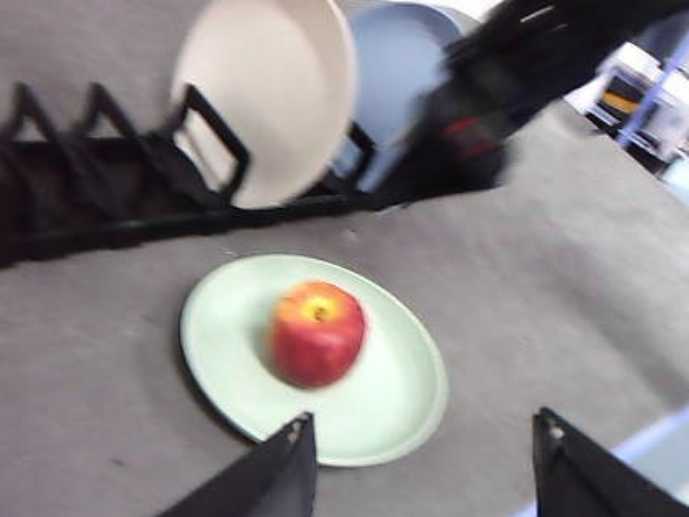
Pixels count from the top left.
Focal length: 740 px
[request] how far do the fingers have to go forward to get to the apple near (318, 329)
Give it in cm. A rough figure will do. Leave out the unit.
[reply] 35
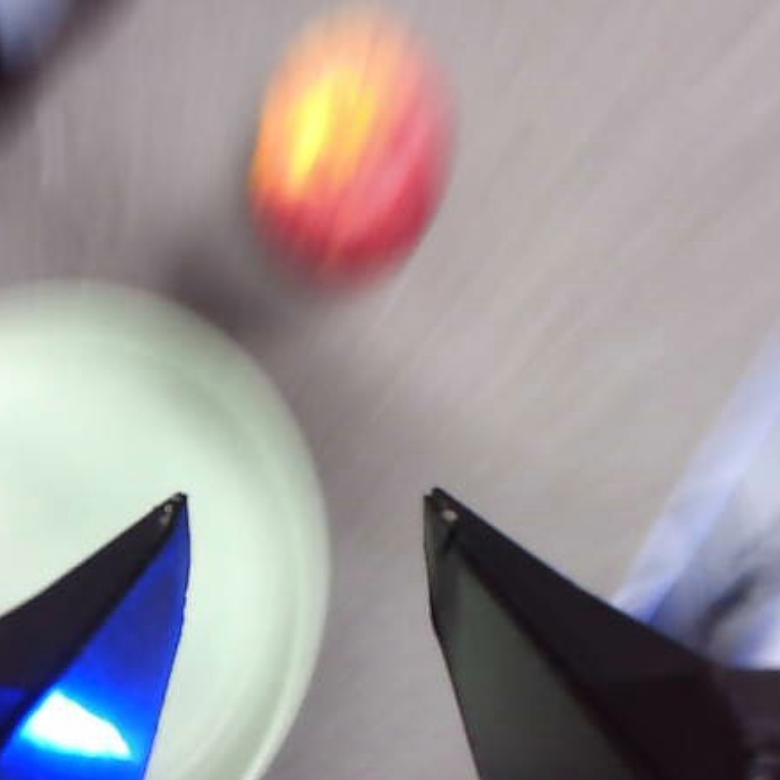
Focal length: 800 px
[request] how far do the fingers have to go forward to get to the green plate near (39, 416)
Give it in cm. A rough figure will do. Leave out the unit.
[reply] 18
